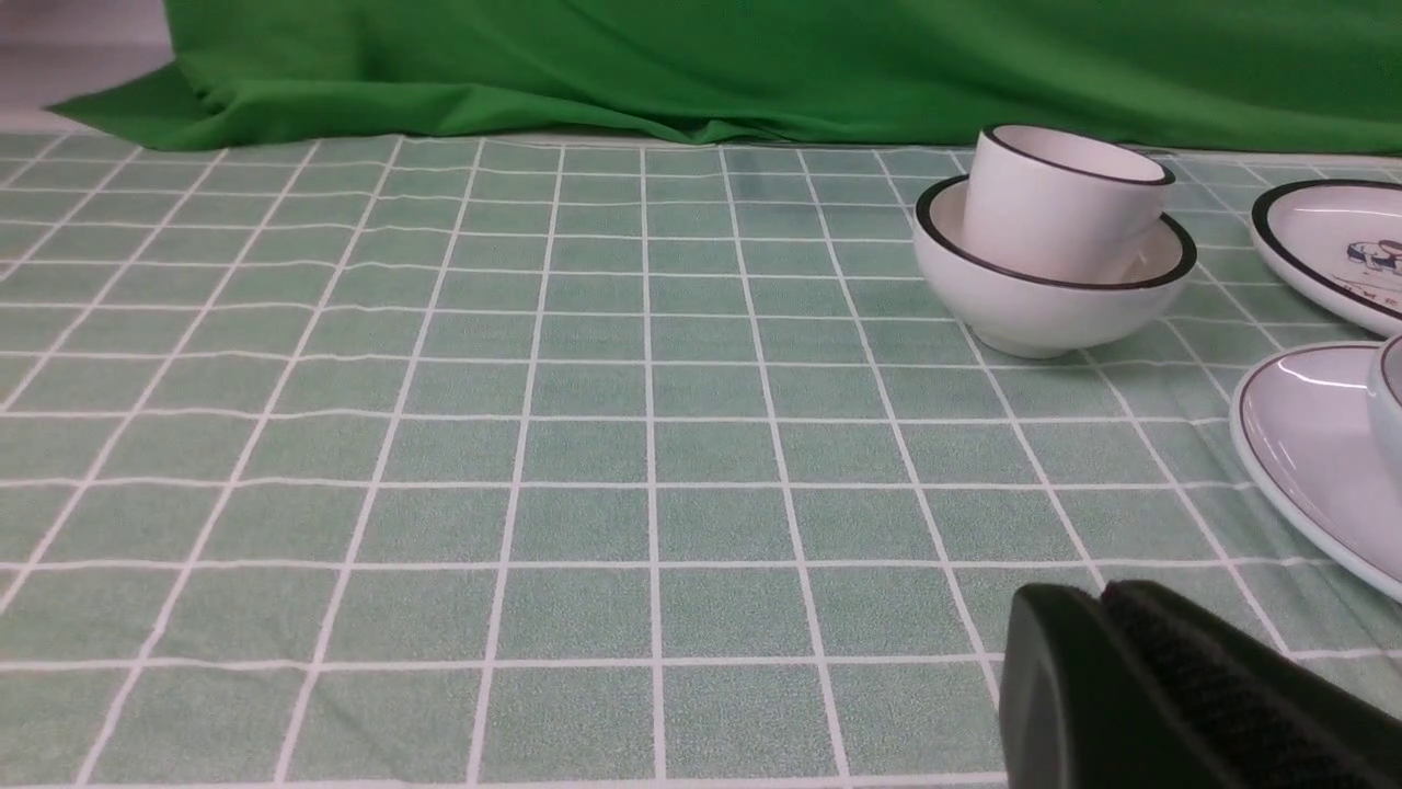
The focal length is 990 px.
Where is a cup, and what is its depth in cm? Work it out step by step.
Position in the image: (1068, 193)
Edge pixels: (970, 182), (1150, 229)
Apparent size = √((1150 − 970)² + (229 − 182)²) = 186 px
Actual size ≈ 7.1 cm
Distance from the camera = focal length × actual size / apparent size = 990 × 7.1 / 186 = 37.8 cm
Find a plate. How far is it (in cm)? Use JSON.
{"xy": [1301, 436], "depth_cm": 37.1}
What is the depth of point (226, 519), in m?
0.319
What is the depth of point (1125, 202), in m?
0.375
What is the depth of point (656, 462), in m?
0.355
